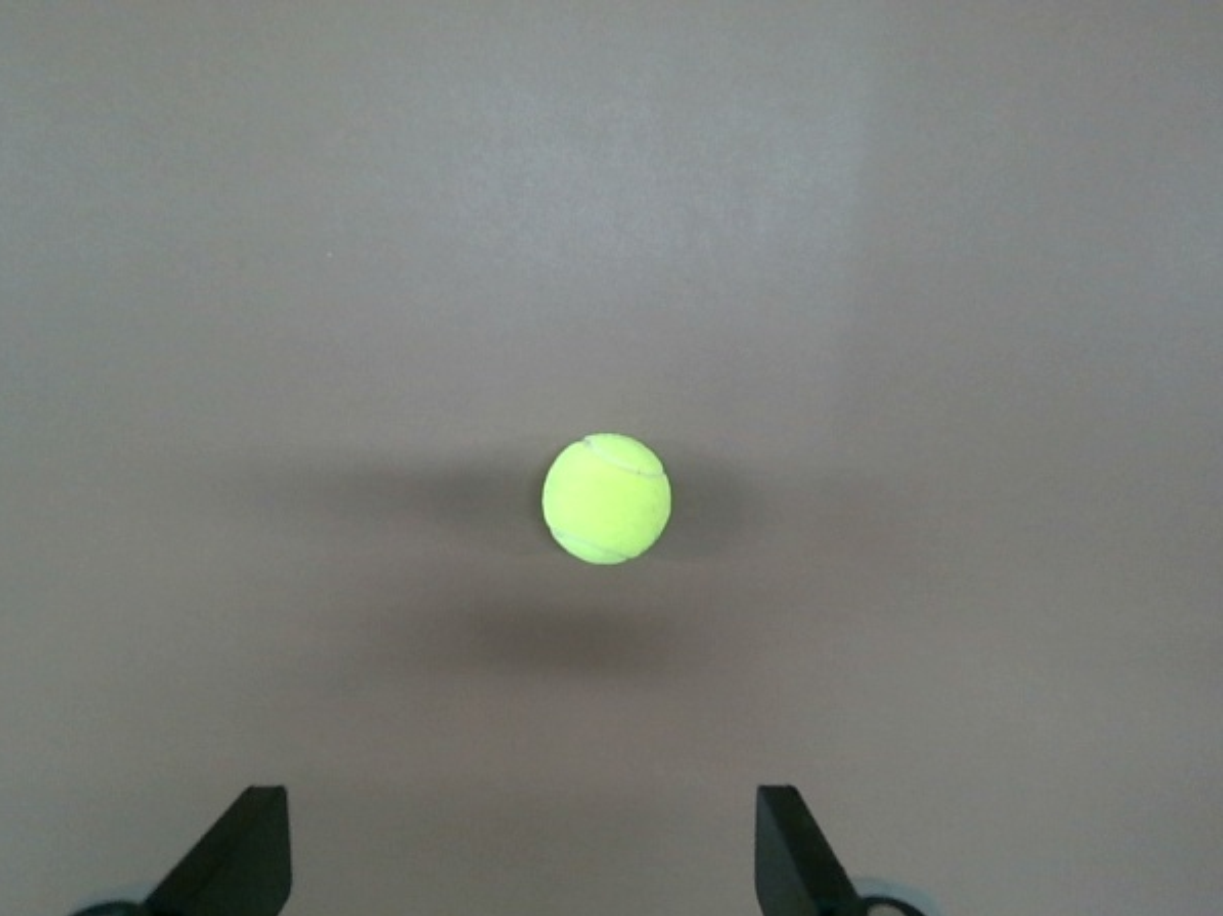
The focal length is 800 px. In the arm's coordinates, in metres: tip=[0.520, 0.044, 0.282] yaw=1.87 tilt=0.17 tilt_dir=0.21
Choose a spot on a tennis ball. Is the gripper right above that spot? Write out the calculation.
Tennis ball: at (606, 499)
Where the gripper would land: (560, 501)
Error right in the image ≈ 0.024 m
Error up in the image ≈ 0.002 m
Image right, in the arm's axes = (cos(yaw), sin(yaw)) = (cos(1.87), sin(1.87)) = (-0.295, 0.956)
Image up, in the arm's axes = (-sin(yaw), cos(yaw)) = (-0.956, -0.295)
Move = error right × image right + error up × image up = 0.024 × (-0.295, 0.956) + 0.002 × (-0.956, -0.295) = (-0.009, 0.022) m
New position = tip + move = (0.520, 0.044) + (-0.009, 0.022) = (0.511, 0.066) m
Distance to move = √((-0.009)² + 0.022²) = 0.024 m
Lined up (within 0.02 m)? 0.024 ≥ 0.02, so no
